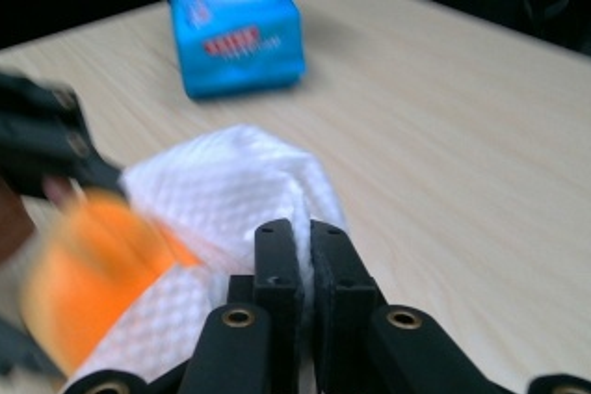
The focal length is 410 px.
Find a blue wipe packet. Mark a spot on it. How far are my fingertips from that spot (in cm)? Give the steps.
Where the fingertips would meet: pixel (288, 246), depth: about 11.2 cm
Blue wipe packet: pixel (238, 36), depth: about 34.2 cm
Forward = object depth - fingertip depth = 34.2 - 11.2 = 23.0 cm
Right of the fingertips: about -2.4 cm
Down from the fingertips: about -16.5 cm
Straight-line distance = sqrt(forward^2 + right^2 + down^2) = sqrt(23.0^2 + (-2.4)^2 + (-16.5)^2) = 28.4 cm
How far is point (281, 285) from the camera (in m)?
0.07
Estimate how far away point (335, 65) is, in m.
0.41
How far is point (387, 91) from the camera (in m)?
0.38
